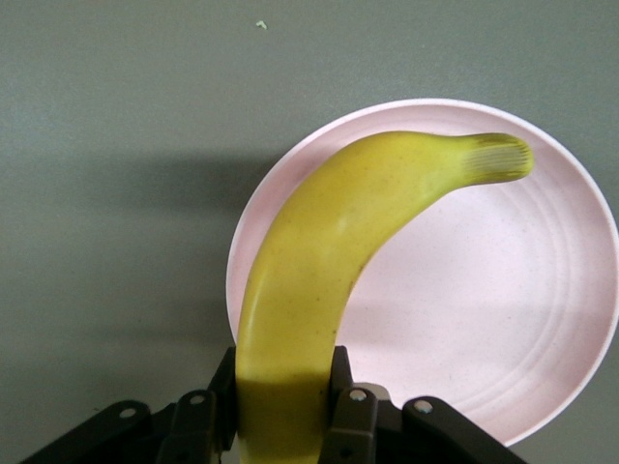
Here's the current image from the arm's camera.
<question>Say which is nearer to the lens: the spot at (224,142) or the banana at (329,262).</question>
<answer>banana at (329,262)</answer>
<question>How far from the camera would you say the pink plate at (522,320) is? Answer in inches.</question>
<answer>7.8</answer>
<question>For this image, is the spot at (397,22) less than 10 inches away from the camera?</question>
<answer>Yep.</answer>
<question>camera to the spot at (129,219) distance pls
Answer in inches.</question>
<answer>8.4</answer>
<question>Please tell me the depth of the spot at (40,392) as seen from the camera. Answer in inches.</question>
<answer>9.5</answer>
